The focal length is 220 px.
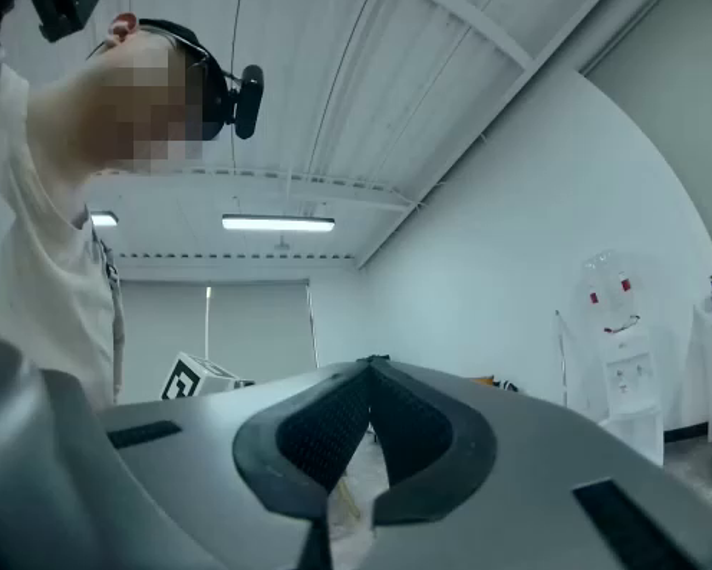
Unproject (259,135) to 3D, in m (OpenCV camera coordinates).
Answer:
(-0.851, -1.240, 1.520)

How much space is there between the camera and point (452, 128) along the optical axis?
1662 mm

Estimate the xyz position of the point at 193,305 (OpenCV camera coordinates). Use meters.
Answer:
(-2.748, 0.403, 3.274)

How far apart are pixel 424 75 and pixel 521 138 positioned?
951 millimetres

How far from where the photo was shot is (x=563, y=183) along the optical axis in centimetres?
103.5

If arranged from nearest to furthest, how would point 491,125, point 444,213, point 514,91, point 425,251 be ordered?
point 514,91 < point 491,125 < point 444,213 < point 425,251

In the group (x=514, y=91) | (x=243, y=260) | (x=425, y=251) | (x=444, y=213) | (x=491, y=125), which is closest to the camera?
(x=514, y=91)

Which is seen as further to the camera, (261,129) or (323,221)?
(323,221)

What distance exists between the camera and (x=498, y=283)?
165.9 cm

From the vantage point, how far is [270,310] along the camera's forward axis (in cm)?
366.0

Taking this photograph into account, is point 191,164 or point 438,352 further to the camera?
point 438,352

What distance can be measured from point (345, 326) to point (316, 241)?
149.2 centimetres

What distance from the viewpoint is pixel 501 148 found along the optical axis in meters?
1.439

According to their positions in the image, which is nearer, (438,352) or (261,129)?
(261,129)

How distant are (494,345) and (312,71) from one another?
103.43 inches

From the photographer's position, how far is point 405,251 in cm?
295.4

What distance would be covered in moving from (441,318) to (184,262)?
160.20 inches

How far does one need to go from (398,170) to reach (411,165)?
0.501ft

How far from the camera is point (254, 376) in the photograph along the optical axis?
3183 mm

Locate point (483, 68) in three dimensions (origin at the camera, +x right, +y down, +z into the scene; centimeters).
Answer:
(99.6, -169.0, 105.0)

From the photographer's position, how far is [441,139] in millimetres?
1794

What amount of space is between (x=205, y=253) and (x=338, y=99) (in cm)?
315.5

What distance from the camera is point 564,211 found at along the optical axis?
1.070 meters
